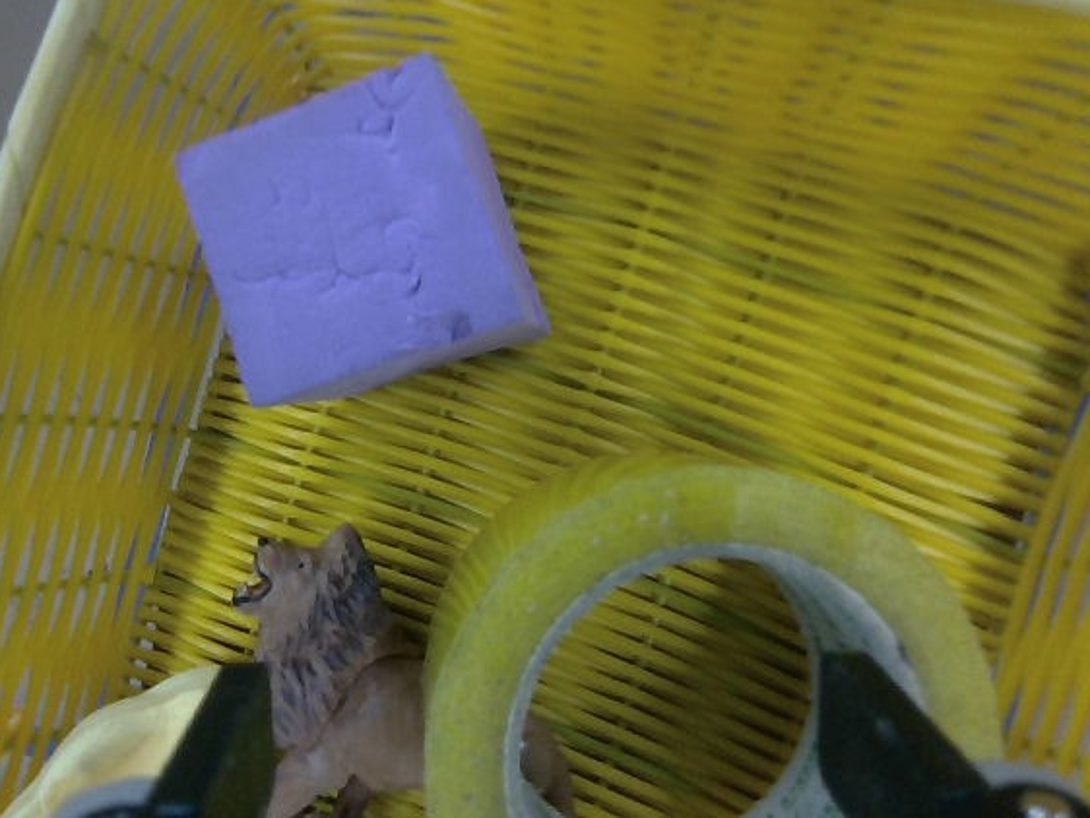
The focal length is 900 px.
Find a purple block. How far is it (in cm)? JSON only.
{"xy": [363, 254], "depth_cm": 18.1}
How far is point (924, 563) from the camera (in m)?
0.148
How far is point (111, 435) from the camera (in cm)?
22.0
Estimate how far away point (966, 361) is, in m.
0.201
